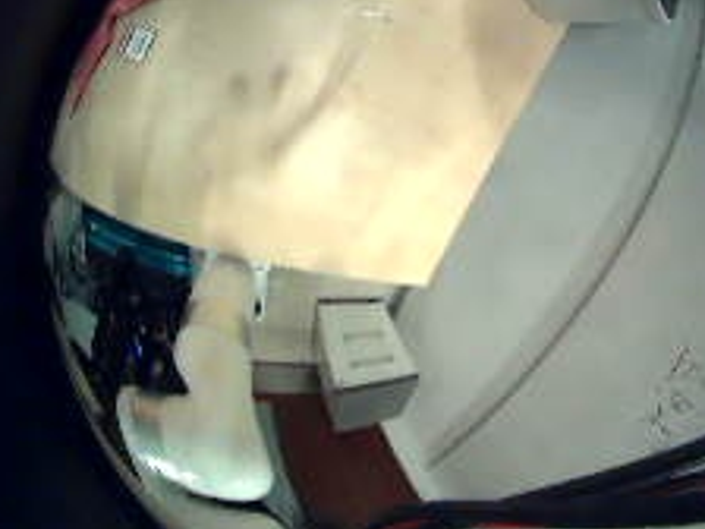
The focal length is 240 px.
The distance between the camera and the point at (546, 401) comes out to 52 cm.
Comparing the point at (530, 73) and the point at (457, 237), the smaller distance from the camera belongs to the point at (530, 73).
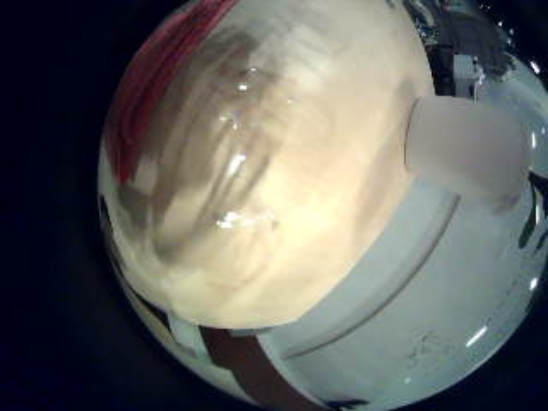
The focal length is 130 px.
The distance between the camera and the point at (338, 184) comes out to 14 cm.
Comparing the point at (297, 261) and the point at (406, 285), the smaller distance from the camera belongs to the point at (297, 261).
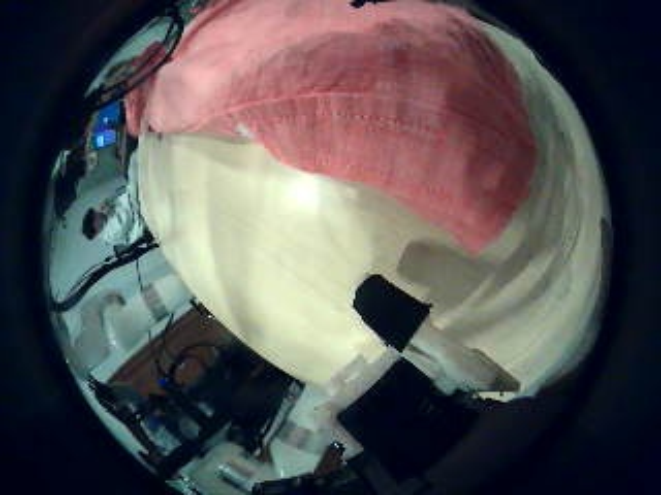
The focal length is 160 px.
The distance between the camera and the point at (451, 254) comes out to 7 cm.
Comparing the point at (333, 326) and the point at (345, 223), the smaller distance from the camera belongs to the point at (345, 223).
